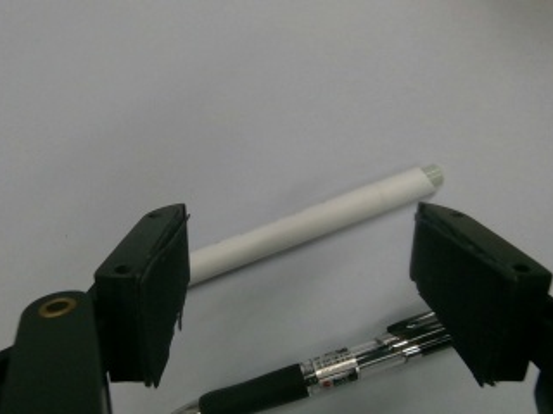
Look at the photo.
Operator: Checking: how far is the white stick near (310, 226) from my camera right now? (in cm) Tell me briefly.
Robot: Roughly 15.7 cm.
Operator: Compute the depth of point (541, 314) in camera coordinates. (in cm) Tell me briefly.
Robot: Somewhere near 7.1 cm.
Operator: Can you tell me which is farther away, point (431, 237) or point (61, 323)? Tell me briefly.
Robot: point (431, 237)
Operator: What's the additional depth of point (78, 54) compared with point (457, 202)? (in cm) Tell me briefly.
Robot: Just about 3.3 cm.
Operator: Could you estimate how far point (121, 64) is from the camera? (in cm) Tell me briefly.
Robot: Maybe 20.0 cm.
